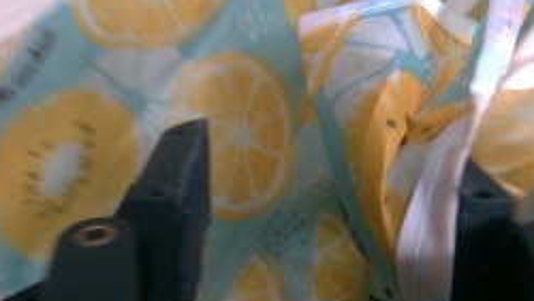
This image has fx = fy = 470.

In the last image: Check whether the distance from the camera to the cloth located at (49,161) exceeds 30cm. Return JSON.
{"answer": false}
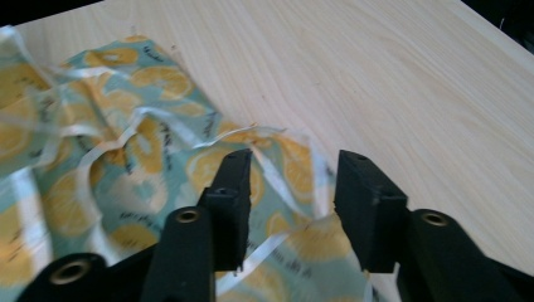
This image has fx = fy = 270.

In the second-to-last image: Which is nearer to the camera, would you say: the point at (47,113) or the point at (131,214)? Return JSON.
{"answer": "point at (131,214)"}
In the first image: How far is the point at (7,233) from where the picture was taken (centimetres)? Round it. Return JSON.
{"answer_cm": 13}
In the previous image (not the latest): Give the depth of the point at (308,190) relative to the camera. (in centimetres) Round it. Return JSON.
{"answer_cm": 14}
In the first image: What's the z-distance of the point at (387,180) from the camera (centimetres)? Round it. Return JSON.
{"answer_cm": 9}
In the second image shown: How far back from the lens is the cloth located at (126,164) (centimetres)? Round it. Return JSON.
{"answer_cm": 22}
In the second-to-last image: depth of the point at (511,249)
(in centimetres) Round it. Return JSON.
{"answer_cm": 7}
